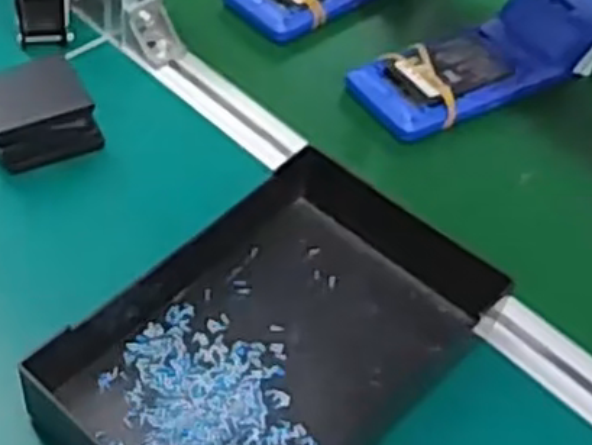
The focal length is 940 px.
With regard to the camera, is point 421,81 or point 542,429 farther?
point 421,81

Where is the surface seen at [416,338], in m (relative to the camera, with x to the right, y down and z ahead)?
(0.072, 0.072, 0.610)

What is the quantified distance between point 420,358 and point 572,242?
0.603 ft

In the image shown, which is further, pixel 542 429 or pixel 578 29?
pixel 578 29

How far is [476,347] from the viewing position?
2.009 feet

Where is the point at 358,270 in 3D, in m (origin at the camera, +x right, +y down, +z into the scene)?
(0.039, 0.032, 0.643)

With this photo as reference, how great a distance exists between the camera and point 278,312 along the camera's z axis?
23.84 inches

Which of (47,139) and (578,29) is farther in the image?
(578,29)

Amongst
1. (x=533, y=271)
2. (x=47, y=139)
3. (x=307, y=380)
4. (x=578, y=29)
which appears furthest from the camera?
(x=578, y=29)

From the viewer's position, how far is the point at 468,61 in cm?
77.9

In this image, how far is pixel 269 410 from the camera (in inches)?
22.06

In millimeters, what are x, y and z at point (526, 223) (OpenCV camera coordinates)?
(161, 1, 719)

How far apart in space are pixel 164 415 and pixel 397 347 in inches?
6.00

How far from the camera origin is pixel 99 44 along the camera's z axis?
0.77 metres

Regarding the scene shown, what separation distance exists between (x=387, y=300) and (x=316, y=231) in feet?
0.22

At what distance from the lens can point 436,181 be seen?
0.74 metres

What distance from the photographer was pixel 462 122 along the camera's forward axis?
2.482 feet

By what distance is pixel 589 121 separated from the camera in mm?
739

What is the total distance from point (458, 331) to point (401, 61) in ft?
0.84

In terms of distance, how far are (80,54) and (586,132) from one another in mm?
396

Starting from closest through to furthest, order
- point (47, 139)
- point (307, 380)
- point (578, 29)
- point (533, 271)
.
1. point (307, 380)
2. point (47, 139)
3. point (533, 271)
4. point (578, 29)

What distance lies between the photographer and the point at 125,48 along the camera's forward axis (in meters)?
0.76

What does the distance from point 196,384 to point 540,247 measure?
29.0 cm
